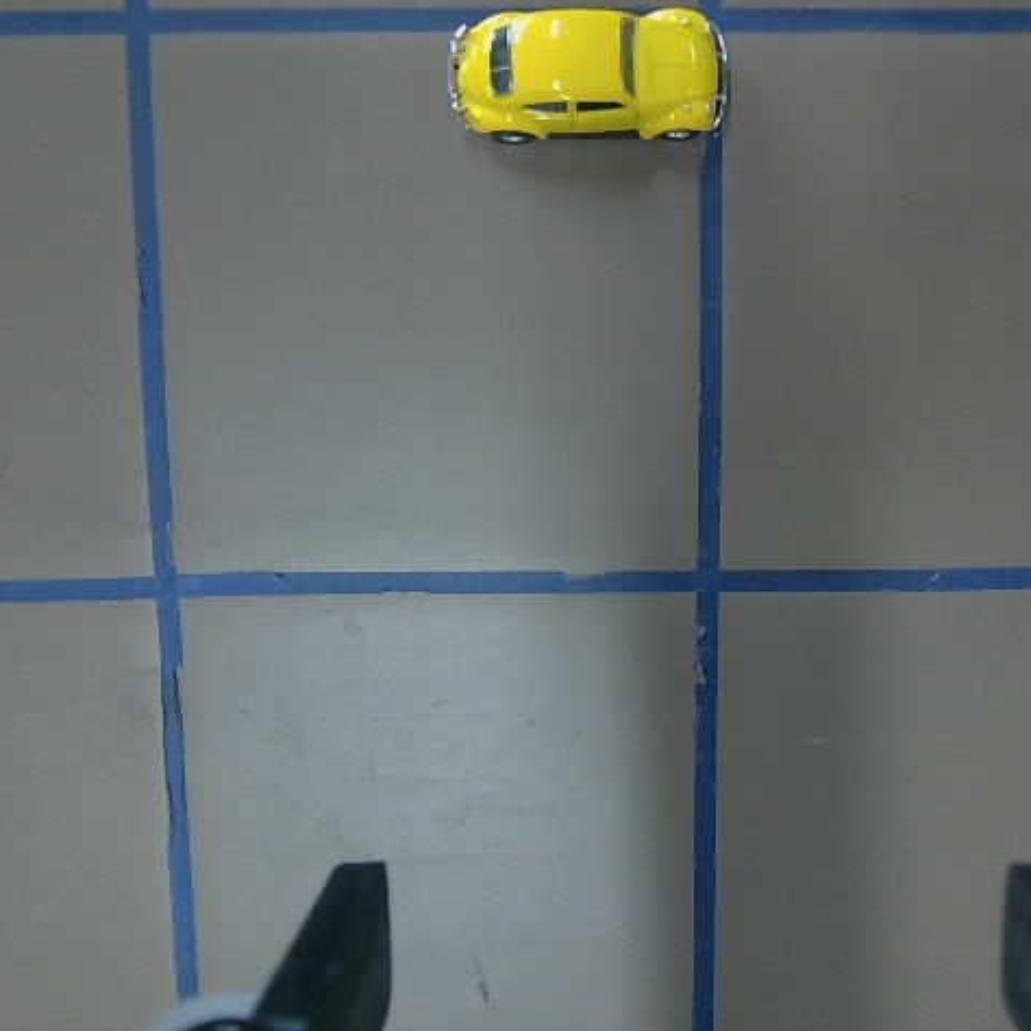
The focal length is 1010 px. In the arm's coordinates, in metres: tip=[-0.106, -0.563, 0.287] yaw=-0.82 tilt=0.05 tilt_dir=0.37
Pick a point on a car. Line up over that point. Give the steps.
Car: at (573, 70)
Going straight down, the gripper lands at: (631, 609)
Error right in the picture ≈ -0.020 m
Error up in the picture ≈ 0.220 m
Picture right, in the arm's axes = (cos(yaw), sin(yaw)) = (cos(-0.82), sin(-0.82)) = (0.682, -0.731)
Picture up, in the arm's axes = (-sin(yaw), cos(yaw)) = (0.731, 0.682)
Move = error right * picture right + error up * picture up = -0.020 * (0.682, -0.731) + 0.220 * (0.731, 0.682) = (0.147, 0.165) m
Goal = tip + move = (-0.106, -0.563) + (0.147, 0.165) = (0.041, -0.398) m
Distance to move = sqrt(0.147^2 + 0.165^2) = 0.221 m
Lined up before moving (within 0.02 m)? 0.221 >= 0.02, so no
